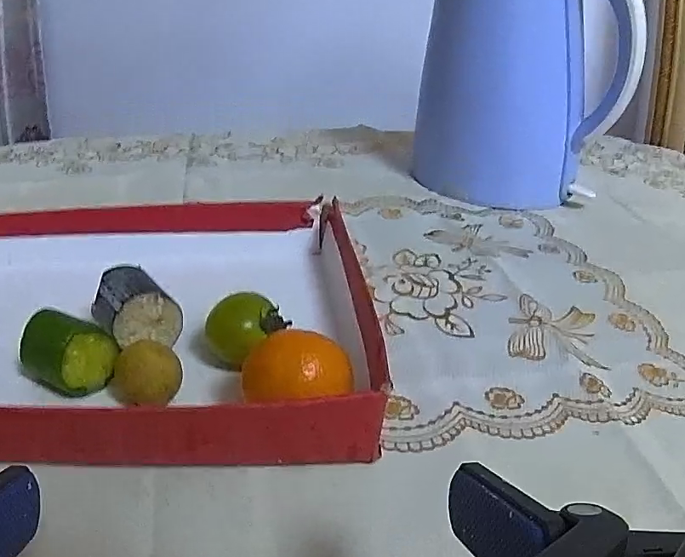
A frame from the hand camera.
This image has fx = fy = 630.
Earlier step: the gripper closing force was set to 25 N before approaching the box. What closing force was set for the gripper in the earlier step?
25 N
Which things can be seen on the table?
A blue kettle and a red-sided box holding an orange fruit, a green fruit, a small tan fruit and two cut vegetable pieces are on the table.
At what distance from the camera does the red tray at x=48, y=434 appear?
212 mm
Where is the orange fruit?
It is inside the red-sided box, next to the round green fruit.
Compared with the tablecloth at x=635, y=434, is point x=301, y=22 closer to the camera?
Nope
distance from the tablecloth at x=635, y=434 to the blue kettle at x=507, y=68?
332 mm
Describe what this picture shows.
A robot gripper's view of a table with a patterned cloth, where a shallow red box of fruit and vegetable pieces sits near a blue kettle.
